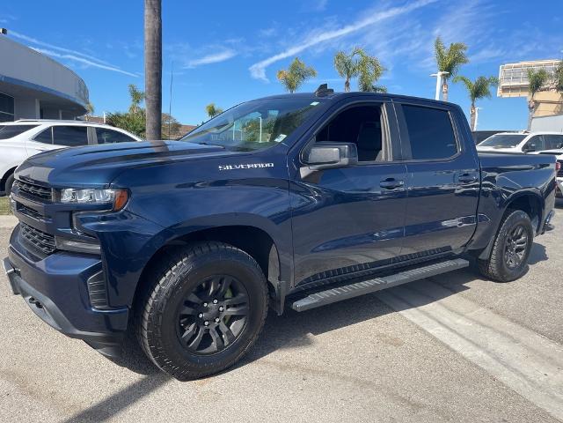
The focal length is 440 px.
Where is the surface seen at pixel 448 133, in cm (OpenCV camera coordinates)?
(169, -79, 447)

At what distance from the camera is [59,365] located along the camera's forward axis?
3.02m

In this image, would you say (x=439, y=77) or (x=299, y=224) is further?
(x=439, y=77)

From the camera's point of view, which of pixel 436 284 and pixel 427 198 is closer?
pixel 427 198

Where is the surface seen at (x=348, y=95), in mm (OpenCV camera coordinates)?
(557, -958, 3662)

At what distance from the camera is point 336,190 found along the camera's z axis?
131 inches

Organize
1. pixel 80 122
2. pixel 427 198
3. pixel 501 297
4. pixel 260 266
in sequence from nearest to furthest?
pixel 260 266
pixel 427 198
pixel 501 297
pixel 80 122

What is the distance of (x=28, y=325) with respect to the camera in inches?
140

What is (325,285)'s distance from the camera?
362 cm

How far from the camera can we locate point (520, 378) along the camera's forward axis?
3100 millimetres

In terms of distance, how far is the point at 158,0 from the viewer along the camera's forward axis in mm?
8789

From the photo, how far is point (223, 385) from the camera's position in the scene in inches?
113

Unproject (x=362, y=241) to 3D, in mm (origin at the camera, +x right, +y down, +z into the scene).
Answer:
(658, 238, 3574)

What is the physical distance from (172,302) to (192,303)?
185 millimetres

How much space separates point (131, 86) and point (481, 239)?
4940 centimetres

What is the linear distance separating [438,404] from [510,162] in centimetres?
315

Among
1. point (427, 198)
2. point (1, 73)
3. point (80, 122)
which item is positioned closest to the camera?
point (427, 198)

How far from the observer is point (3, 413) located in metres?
2.48

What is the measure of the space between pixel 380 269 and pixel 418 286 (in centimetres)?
133

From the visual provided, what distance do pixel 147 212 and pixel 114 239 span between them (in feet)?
0.75

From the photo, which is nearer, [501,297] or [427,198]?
[427,198]

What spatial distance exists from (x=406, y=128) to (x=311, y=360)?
7.21 feet

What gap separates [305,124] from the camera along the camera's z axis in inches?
132
